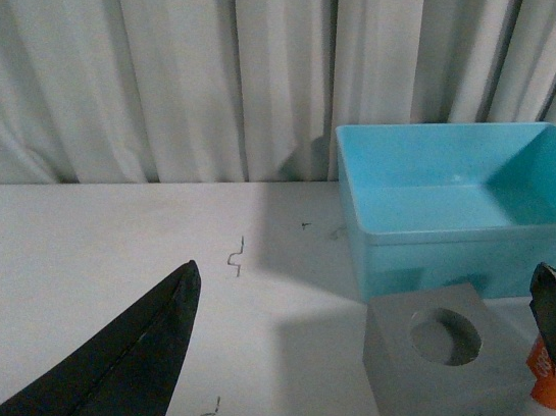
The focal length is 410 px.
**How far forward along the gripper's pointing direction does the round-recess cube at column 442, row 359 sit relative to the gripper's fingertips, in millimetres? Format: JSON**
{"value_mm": 111}

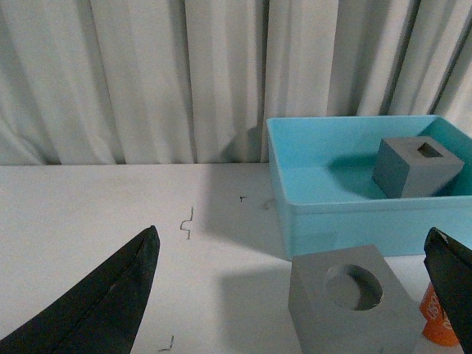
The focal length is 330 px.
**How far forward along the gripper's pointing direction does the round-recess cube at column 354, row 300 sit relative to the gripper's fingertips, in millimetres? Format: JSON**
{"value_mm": 117}

